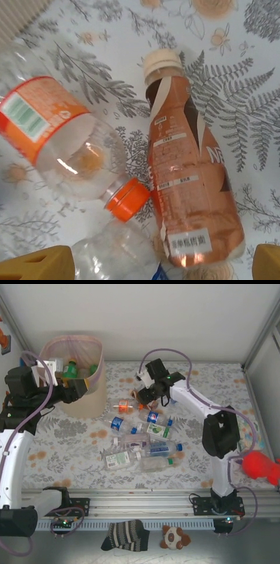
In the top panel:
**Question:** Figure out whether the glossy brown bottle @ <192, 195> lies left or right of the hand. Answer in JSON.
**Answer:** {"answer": "right"}

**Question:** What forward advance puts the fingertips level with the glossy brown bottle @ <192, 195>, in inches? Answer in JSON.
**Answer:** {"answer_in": 3}

